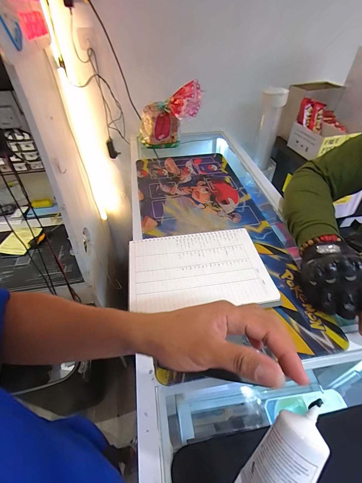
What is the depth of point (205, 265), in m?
0.463
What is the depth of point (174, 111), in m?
0.763
